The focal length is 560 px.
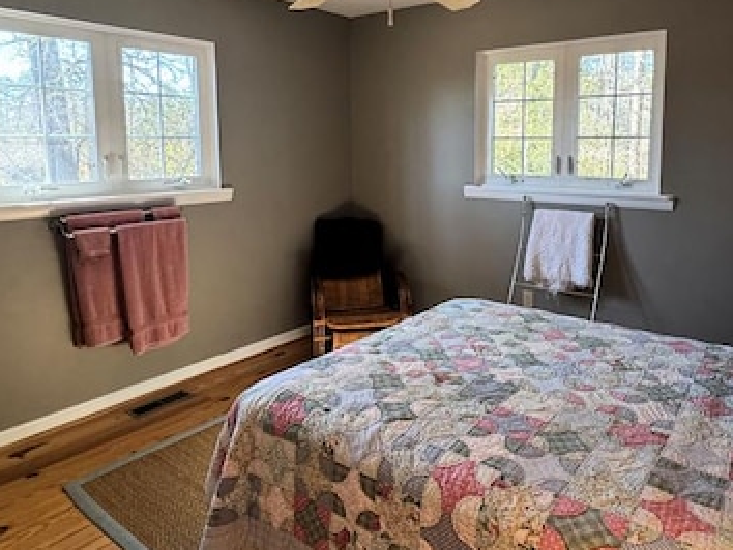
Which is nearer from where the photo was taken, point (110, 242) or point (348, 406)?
point (348, 406)

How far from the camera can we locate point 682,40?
8.66 feet

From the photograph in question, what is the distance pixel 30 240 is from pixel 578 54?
10.00 feet

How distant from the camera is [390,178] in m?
4.08

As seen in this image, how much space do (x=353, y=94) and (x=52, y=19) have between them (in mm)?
1993

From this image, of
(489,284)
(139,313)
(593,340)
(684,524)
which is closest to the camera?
(684,524)

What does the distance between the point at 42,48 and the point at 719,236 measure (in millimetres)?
3476

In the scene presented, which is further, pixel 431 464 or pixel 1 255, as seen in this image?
pixel 1 255

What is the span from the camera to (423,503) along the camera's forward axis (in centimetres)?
137

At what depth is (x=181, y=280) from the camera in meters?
3.31

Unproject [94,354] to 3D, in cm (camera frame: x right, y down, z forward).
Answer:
(-139, 38, 317)

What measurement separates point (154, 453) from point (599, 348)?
202 centimetres

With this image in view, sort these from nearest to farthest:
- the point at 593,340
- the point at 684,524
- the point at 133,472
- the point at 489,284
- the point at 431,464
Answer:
the point at 684,524, the point at 431,464, the point at 593,340, the point at 133,472, the point at 489,284

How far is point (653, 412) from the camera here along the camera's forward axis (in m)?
1.59

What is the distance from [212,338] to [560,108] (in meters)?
2.56

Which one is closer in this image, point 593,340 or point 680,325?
point 593,340

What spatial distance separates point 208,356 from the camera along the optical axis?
368 cm

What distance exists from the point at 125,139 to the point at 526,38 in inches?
93.1

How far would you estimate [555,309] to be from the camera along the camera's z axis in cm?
345

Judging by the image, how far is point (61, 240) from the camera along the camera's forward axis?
2.94 meters

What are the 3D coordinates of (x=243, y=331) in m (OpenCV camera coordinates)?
(-0.77, 0.34, 3.84)

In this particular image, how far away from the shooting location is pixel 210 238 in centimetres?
354

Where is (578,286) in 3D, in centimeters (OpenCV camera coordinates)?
(122, 6, 314)
